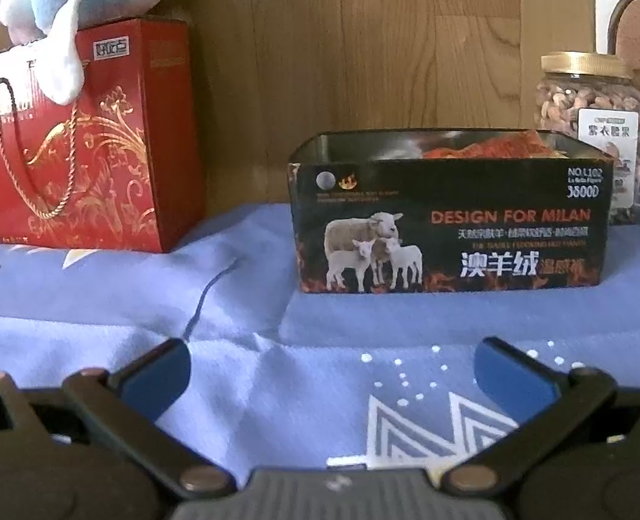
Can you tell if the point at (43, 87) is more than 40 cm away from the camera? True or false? False
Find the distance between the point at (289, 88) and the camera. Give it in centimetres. It's about 42.7 cm away.
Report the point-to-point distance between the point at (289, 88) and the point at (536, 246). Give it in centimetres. approx 28.8 cm
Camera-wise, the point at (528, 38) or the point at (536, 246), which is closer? The point at (536, 246), by the look of it.
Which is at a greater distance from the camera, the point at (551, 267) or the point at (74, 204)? The point at (74, 204) is further away.
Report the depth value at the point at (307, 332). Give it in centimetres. It's 24.5 cm away.
